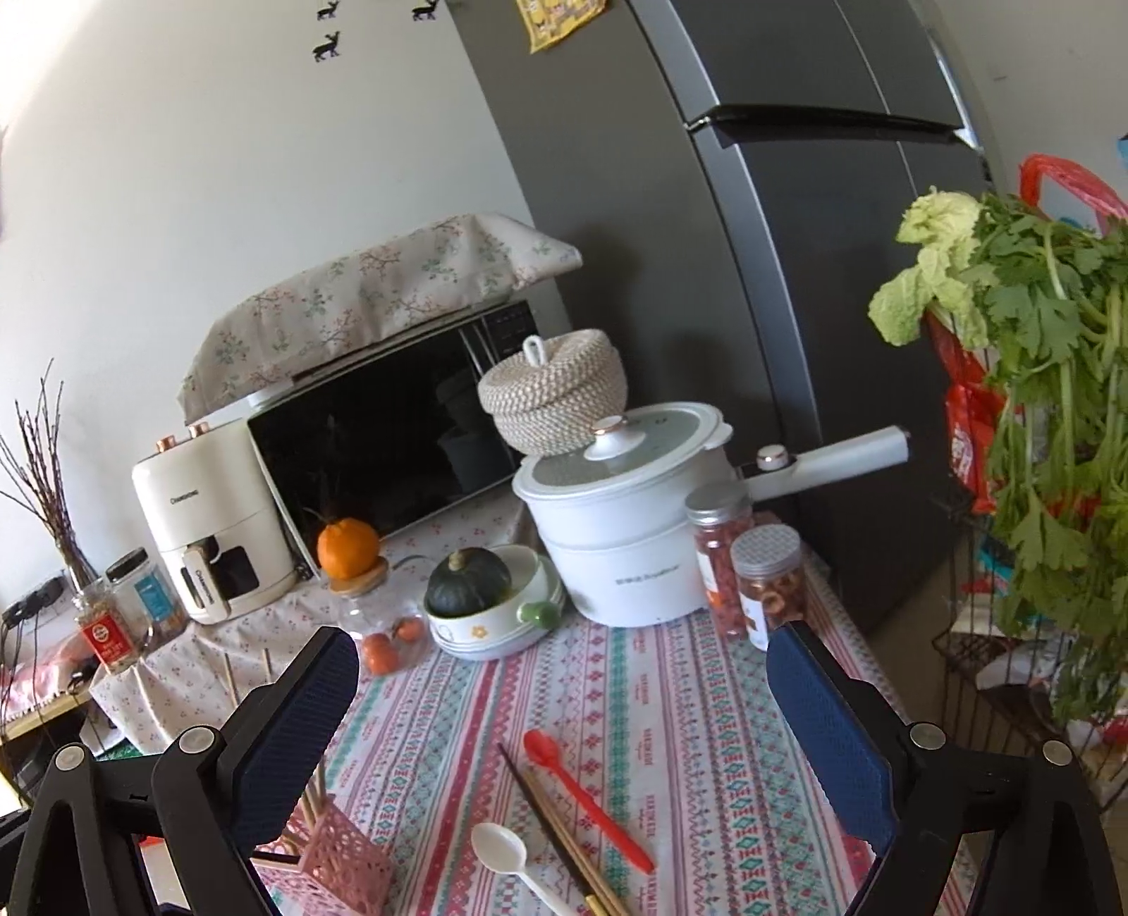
- If the pink lattice holder seen at <342, 876> is the target, which direction of camera turn would worsen the aim, right or left?
A) left B) right
- B) right
- When painting this scene from back to front, would the white spoon seen at <499, 847> be painted after the dark squash?
A) no B) yes
- B) yes
